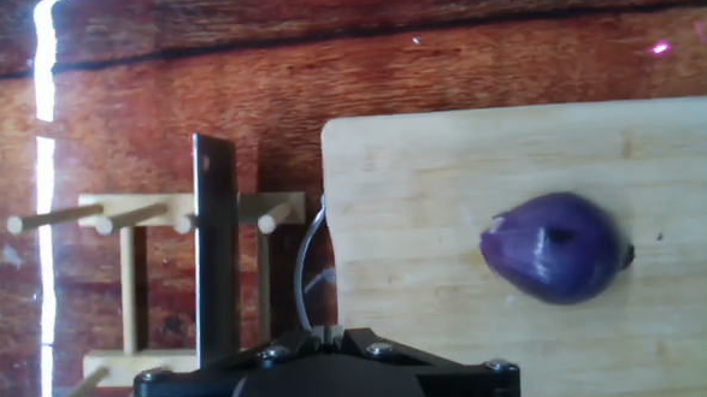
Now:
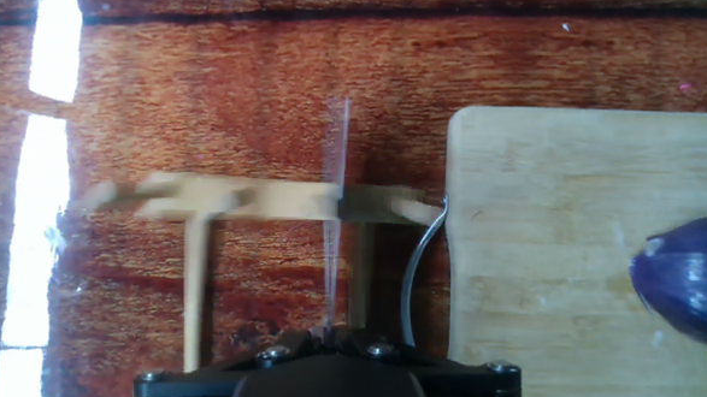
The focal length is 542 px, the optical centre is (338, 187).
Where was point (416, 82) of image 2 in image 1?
[293, 100]
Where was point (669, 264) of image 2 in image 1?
[509, 238]
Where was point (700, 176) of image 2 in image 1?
[536, 160]
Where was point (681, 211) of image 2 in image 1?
[521, 191]
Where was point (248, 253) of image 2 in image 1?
[167, 256]
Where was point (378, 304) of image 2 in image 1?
[277, 290]
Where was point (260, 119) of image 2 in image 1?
[166, 144]
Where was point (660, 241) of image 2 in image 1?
[502, 219]
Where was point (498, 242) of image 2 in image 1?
[366, 231]
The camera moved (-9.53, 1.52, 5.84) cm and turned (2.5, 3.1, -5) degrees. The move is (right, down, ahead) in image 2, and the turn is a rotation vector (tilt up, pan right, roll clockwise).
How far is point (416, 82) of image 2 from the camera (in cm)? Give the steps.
In image 1: (293, 100)
Lens distortion: small
Corrected for the turn = (293, 100) rotated by (-2.5, -3.1, 5) degrees = (270, 119)
Parallax in x = 270 - 416 = -146 px
Pixels from centre = 270 - 338 = -68 px
Depth = (focal length · move right - pixels from centre · move ahead) / parallax = (542 · (-9.53) - (-68) · 5.84) / (-146) = (-5165.26 - (-397.12)) / (-146) = -4768.14 / (-146) = 32.7 cm
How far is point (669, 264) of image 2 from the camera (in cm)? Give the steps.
In image 1: (509, 238)
Lens distortion: small
Corrected for the turn = (509, 238) rotated by (-2.5, -3.1, 5) degrees = (472, 274)
Parallax in x = 472 - 669 = -197 px
Pixels from centre = 472 - 338 = 134 px
Depth = (focal length · move right - pixels from centre · move ahead) / parallax = (542 · (-9.53) - 134 · 5.84) / (-197) = (-5165.26 - 782.56) / (-197) = -5947.82 / (-197) = 30.2 cm
